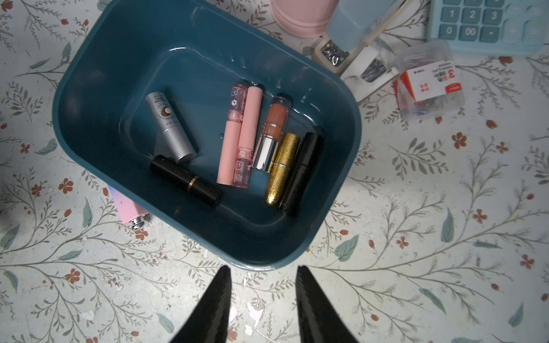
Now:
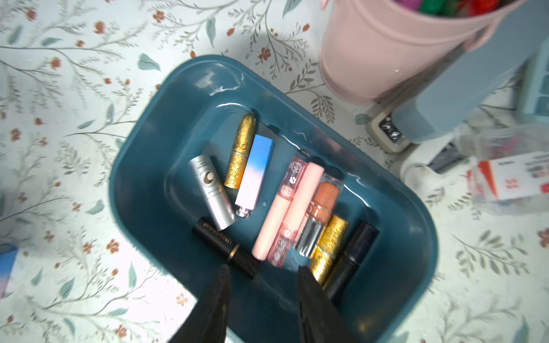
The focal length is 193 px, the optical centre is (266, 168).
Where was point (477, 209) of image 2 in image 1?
[405, 120]
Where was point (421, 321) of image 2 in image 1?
[368, 223]
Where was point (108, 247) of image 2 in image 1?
[60, 187]
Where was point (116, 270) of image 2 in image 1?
[68, 211]
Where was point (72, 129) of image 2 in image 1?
[23, 69]
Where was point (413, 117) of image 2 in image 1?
[339, 20]
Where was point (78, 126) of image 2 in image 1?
[30, 66]
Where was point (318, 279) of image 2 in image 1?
[274, 186]
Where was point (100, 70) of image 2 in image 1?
[57, 11]
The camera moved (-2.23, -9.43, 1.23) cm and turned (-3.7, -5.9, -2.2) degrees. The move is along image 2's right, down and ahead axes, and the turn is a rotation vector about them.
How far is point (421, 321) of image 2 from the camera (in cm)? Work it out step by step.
Match in image 1: (368, 223)
Lens distortion: small, but non-square pixels can throw off triangulation
Depth ≈ 19.2 cm
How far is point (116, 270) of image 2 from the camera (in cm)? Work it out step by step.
Match in image 1: (68, 211)
Lens distortion: small, but non-square pixels can throw off triangulation
Depth ≈ 23.6 cm
